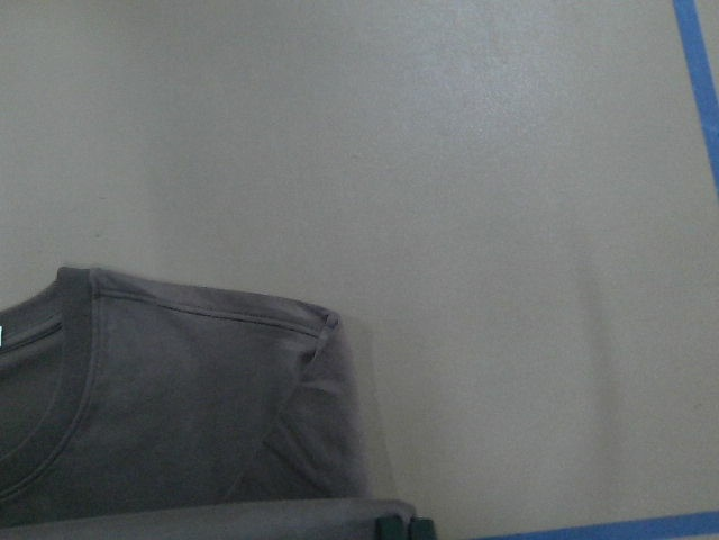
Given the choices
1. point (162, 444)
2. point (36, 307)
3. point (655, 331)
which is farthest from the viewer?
point (36, 307)

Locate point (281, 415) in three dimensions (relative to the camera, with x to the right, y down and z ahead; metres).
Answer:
(-0.040, 0.074, 0.261)

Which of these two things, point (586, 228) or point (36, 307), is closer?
point (586, 228)

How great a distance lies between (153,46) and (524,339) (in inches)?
10.28

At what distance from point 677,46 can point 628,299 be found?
0.130m

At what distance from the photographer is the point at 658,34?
0.858 ft

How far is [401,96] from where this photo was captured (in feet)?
0.907

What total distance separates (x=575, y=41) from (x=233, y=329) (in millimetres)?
232

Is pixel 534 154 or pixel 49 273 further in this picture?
pixel 49 273

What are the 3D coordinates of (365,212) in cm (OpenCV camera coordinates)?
(0.2, -3.0, 27.3)

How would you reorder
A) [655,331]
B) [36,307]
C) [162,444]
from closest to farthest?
[655,331], [162,444], [36,307]

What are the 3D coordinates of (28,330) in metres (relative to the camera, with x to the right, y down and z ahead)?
(-0.186, 0.035, 0.290)

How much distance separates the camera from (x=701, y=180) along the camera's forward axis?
252 mm

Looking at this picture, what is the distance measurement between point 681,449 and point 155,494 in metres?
0.259

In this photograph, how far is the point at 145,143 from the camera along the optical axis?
0.293m

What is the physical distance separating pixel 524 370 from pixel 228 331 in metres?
0.152

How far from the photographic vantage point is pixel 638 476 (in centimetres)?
24.3

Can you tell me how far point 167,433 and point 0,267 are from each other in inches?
5.51

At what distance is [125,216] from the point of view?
291 millimetres

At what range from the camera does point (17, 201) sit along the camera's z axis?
0.301 meters

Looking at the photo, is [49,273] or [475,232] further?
[49,273]

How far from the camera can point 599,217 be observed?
25.7cm

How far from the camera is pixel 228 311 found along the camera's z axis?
10.85 inches
